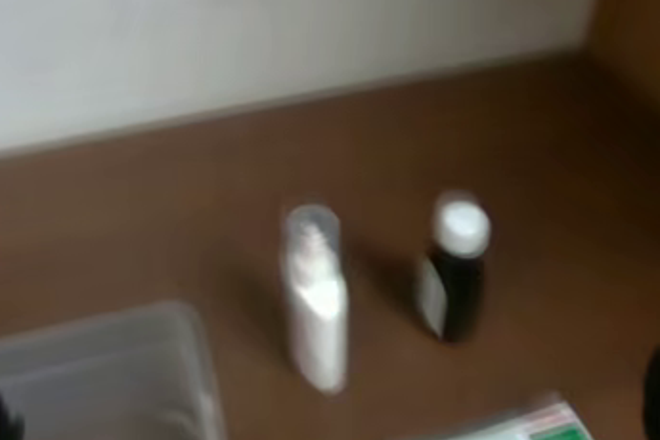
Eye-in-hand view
Q: Does moving the white cap seen at [460, 226] leftward, as the camera sees it, eat into the gap between it and the white bottle seen at [314, 287]?
A: yes
Q: Measured horizontally, which is nearer the right border of the photo: the white bottle seen at [314, 287] or the white cap seen at [460, 226]?
A: the white cap
